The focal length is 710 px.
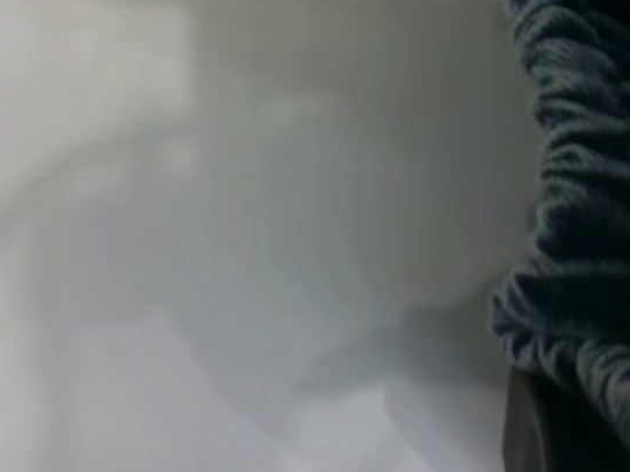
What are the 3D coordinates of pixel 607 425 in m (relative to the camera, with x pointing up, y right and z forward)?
(-0.028, 0.043, 0.105)

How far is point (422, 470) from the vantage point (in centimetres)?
16.3

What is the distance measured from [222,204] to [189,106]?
21 millimetres

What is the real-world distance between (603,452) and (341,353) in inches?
2.67

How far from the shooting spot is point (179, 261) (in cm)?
14.6

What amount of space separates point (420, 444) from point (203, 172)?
0.079 m

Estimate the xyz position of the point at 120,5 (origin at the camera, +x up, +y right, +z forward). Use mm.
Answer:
(44, -37, 136)

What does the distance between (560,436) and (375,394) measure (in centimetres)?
6.2

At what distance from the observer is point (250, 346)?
15.2 centimetres

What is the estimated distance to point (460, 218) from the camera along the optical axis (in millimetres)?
155

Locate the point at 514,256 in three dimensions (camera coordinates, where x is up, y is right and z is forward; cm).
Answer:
(-0.5, 4.4, 15.8)

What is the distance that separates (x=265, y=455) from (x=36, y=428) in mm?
48

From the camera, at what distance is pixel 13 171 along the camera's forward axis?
138 mm

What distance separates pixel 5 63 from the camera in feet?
0.442

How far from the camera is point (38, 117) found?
13.7 centimetres

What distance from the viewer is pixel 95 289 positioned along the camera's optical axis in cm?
14.5

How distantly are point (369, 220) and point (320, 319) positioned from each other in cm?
2.4

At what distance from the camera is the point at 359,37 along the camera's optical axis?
145mm
